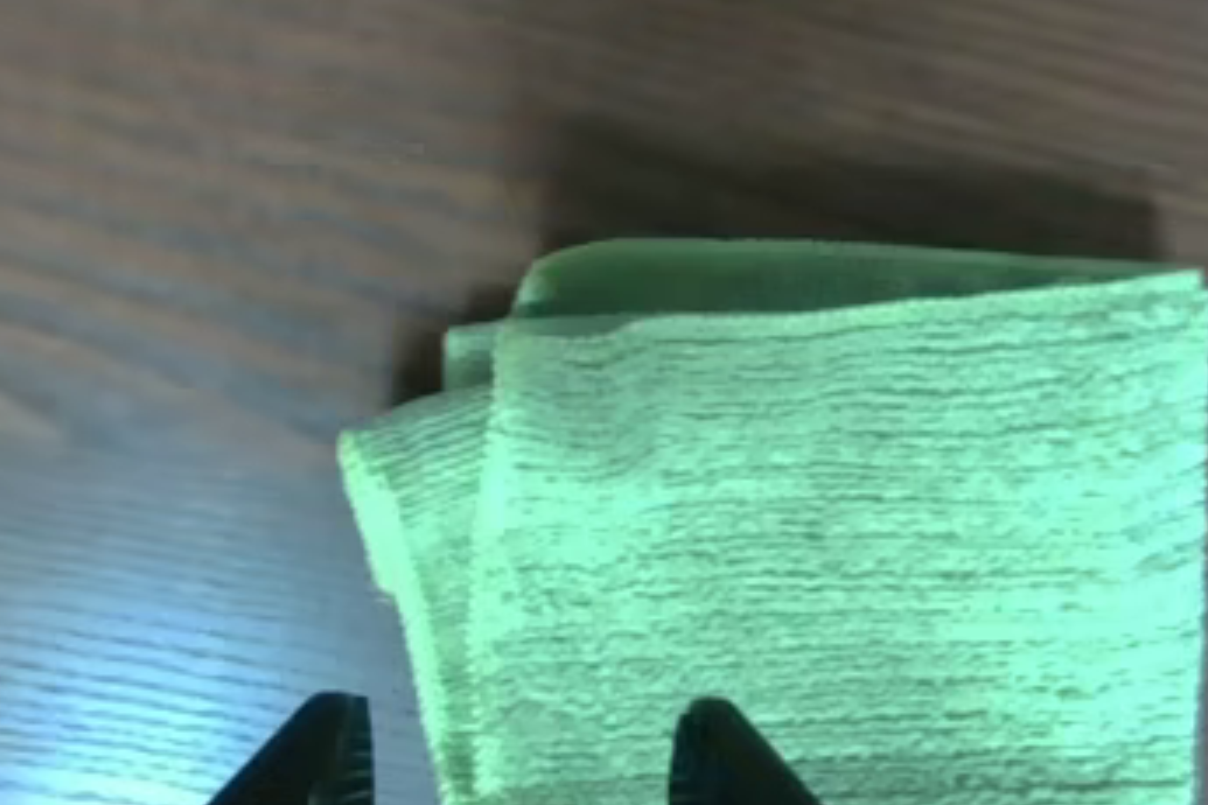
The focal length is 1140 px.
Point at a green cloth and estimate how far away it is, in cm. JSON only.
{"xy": [796, 481], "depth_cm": 21.2}
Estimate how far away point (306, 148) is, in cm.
23.8
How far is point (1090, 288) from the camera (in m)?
0.215
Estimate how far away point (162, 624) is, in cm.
23.8
